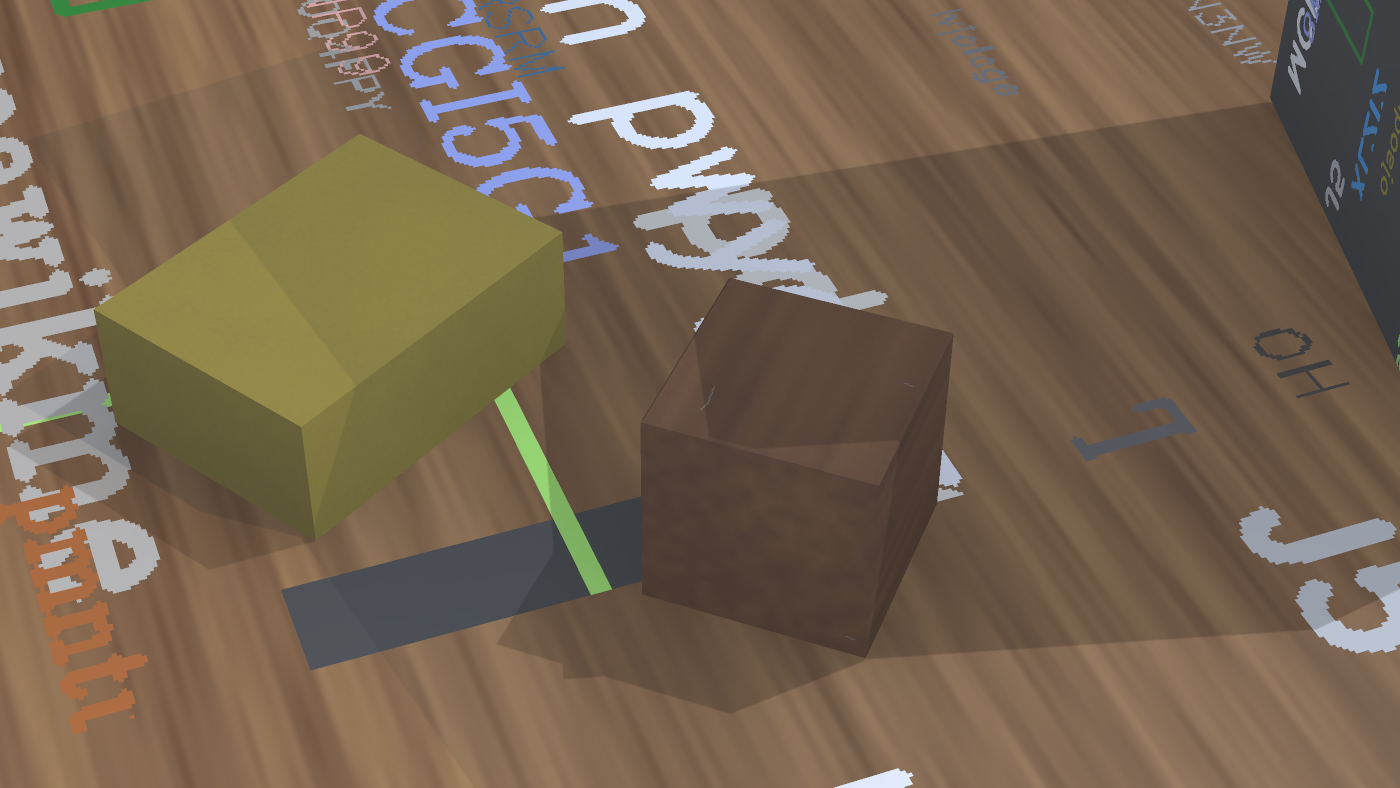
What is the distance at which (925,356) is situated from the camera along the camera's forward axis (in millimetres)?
314

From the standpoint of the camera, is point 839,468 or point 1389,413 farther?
point 1389,413

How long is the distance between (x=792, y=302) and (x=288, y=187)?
0.266ft

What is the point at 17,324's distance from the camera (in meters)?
0.365

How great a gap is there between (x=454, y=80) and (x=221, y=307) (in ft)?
0.298

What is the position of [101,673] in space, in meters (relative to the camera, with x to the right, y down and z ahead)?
(-0.075, 0.035, 0.313)

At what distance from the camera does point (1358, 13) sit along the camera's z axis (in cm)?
36.7

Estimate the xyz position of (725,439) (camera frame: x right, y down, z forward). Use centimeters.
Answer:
(0.3, 0.5, 30.2)

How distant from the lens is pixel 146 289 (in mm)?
339

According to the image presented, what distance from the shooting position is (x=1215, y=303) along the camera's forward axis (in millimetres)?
371

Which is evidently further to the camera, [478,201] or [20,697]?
[478,201]

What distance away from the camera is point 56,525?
33.3 centimetres

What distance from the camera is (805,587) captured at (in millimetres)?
312

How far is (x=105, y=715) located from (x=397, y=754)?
0.122 feet

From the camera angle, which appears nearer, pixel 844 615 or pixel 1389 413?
pixel 844 615

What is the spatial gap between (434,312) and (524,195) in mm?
58

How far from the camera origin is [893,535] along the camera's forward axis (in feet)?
1.027
